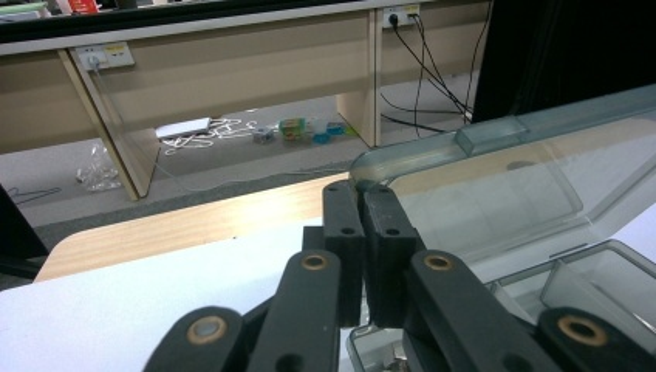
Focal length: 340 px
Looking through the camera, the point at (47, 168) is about 1.87 m away.
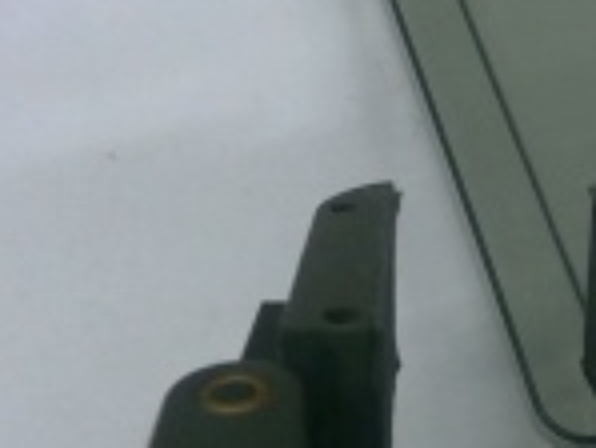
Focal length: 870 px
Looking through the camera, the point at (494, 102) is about 0.16 m away.
